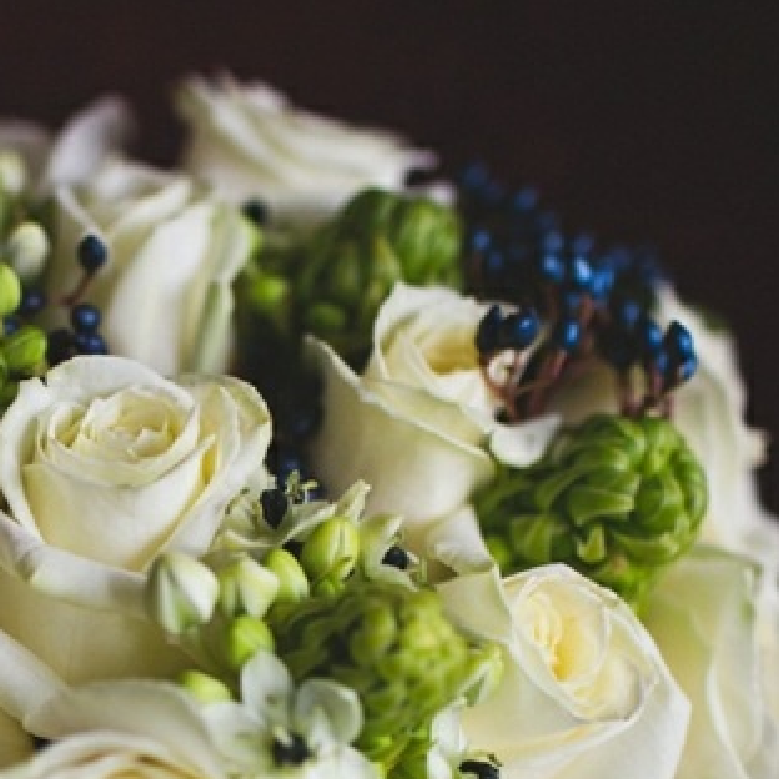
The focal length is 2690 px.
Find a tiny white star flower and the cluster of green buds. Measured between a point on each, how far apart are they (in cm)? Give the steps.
Tiny white star flower: at (293, 752), depth: about 44.4 cm
Cluster of green buds: at (343, 642), depth: about 45.1 cm
Offset across the image: about 2.0 cm
Depth offset = 45.1 - 44.4 = 0.7 cm
Straight-line distance = sqrt(offset across the image^2 + depth offset^2) = sqrt(2.0^2 + 0.7^2) = 2.1 cm
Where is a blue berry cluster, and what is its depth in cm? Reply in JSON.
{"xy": [563, 303], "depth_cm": 54.3}
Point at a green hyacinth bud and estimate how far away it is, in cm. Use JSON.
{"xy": [600, 505], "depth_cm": 50.7}
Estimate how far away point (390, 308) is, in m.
0.520
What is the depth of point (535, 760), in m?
0.492
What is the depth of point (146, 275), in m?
0.530
